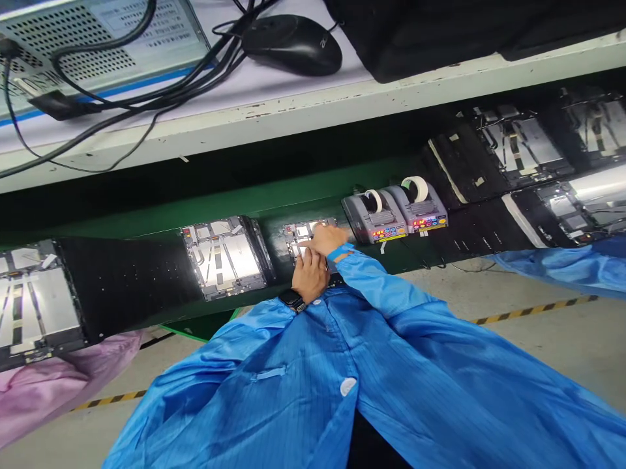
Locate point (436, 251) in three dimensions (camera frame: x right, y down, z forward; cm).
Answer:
(39.3, 7.0, 67.0)

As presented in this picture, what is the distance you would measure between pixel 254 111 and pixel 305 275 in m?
0.401

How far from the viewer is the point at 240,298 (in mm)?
652

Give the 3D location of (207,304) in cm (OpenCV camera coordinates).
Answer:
(-32.9, 28.7, 61.4)

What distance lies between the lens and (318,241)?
45.4cm

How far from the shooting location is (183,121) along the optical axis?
0.240 meters

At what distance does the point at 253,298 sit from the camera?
66.8 centimetres

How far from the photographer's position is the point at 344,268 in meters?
0.412

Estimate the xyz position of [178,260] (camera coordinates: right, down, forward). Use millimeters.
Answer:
(-428, 111, 630)

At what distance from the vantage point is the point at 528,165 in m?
0.441

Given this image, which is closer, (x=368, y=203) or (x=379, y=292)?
(x=379, y=292)

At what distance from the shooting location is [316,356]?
0.242 metres

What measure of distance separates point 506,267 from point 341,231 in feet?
3.725

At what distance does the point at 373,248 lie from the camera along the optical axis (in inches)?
26.04

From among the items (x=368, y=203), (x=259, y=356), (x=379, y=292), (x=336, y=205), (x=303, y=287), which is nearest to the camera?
(x=259, y=356)

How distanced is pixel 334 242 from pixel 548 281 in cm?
106.5

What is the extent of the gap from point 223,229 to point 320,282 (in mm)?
286

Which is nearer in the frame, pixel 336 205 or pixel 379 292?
pixel 379 292

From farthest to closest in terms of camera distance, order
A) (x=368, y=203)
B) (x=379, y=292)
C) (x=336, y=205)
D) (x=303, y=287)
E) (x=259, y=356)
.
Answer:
(x=336, y=205) → (x=368, y=203) → (x=303, y=287) → (x=379, y=292) → (x=259, y=356)

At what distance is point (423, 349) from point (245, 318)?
297 mm

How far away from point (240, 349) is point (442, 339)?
310mm

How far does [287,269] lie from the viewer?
66.7 cm
